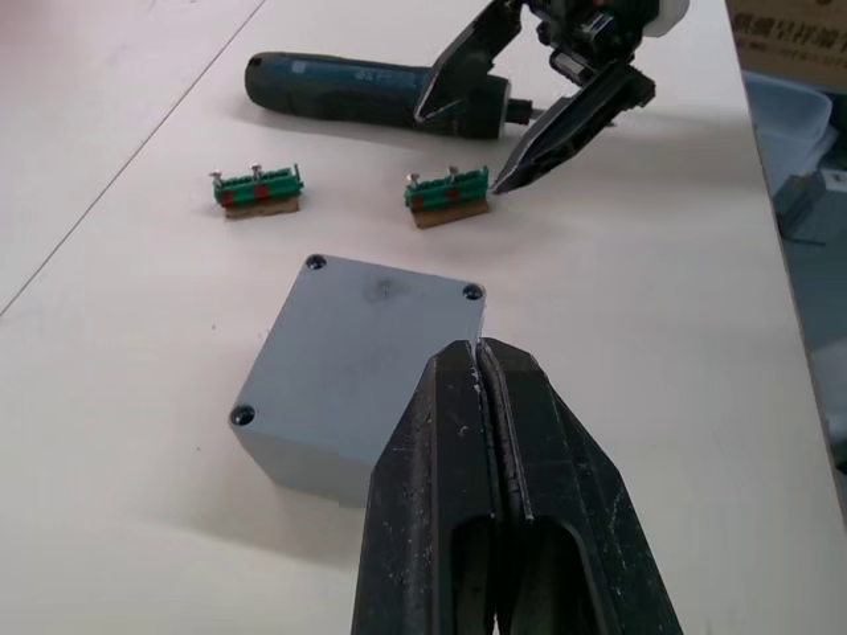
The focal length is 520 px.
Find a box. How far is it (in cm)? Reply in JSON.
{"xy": [789, 39], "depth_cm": 99.3}
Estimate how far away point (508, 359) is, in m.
0.081
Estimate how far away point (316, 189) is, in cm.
31.5
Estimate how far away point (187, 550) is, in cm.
19.4
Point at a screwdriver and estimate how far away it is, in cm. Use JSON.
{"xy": [315, 86], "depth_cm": 31.5}
